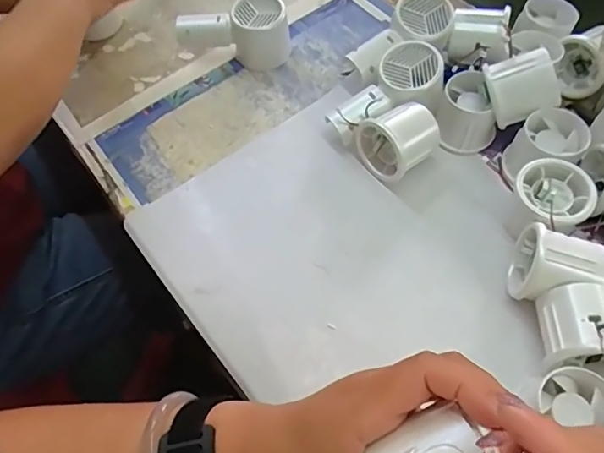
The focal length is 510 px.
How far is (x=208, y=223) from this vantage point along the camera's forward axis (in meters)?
0.449

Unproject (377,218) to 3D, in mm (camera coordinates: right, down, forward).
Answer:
(65, -7, 435)

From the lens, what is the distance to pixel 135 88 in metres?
0.535

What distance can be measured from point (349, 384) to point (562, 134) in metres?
0.300

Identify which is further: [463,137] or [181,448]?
[463,137]

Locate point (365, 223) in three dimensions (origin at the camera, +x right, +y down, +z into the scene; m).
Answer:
(0.054, -0.003, 0.433)

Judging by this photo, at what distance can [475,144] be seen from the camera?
461mm

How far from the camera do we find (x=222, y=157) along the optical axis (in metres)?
0.487

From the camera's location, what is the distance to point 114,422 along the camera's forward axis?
307 mm

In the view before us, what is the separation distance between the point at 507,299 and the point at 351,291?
0.120m

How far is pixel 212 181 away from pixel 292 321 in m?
0.157

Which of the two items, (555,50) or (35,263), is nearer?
(555,50)

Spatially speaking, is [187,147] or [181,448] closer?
[181,448]

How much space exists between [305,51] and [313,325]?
0.310 metres

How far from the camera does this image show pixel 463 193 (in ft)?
1.437

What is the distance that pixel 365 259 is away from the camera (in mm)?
418

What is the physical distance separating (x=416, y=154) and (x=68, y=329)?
0.466 meters

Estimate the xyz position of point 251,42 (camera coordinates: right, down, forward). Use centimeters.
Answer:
(-5.2, -18.9, 52.2)

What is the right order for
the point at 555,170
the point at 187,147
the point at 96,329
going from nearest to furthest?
the point at 555,170 → the point at 187,147 → the point at 96,329

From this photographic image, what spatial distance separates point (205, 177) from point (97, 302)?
0.279 m

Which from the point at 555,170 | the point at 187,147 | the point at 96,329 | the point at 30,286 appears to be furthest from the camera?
the point at 96,329

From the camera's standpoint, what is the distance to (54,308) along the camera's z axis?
1.992 feet

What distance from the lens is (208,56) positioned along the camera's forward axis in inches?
21.80
